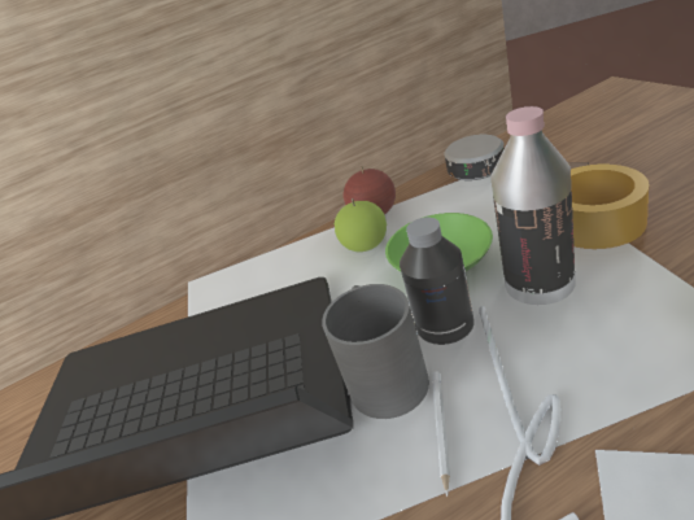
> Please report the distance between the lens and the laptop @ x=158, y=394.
About 55.7 cm
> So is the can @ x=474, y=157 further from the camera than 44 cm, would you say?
Yes
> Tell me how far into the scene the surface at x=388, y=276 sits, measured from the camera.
About 63.8 cm
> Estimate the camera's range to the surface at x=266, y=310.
About 62.8 cm
